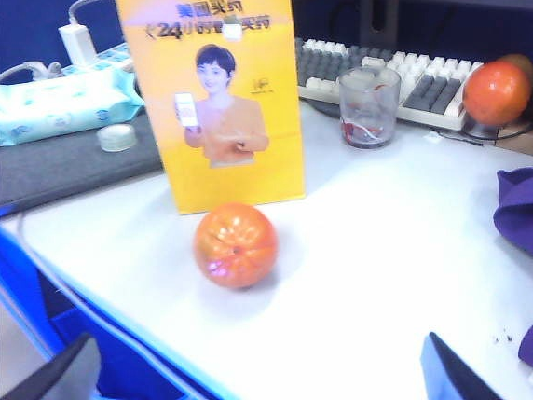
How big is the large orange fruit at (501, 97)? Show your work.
True span ≈ 7.7 cm
Edges: (474, 71), (519, 115)
Span in pixels = √((519 - 474)² + (115 - 71)²) = 63 px
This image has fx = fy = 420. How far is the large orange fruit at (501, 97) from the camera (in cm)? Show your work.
Distance from the camera = focal length × true span / span in pixels = 420 × 7.7 / 63 = 51.3 cm
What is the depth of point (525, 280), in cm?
38.8
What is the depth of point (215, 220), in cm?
37.0
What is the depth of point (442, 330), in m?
0.352
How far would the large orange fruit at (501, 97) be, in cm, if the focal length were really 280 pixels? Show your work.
Distance from the camera = focal length × true span / span in pixels = 280 × 7.7 / 63 = 34.2 cm
